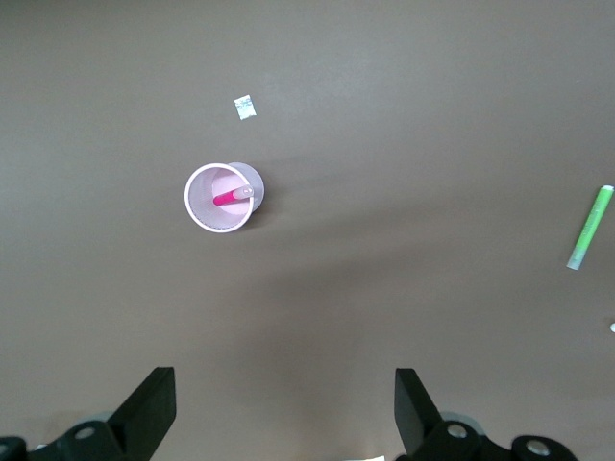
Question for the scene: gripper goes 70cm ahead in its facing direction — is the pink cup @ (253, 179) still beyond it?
no
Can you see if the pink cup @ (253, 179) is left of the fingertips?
yes
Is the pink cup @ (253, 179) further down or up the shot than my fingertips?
up
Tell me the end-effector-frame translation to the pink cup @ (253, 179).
left 6.9cm, then up 10.8cm, then forward 36.2cm
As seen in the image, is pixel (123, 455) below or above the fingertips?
below
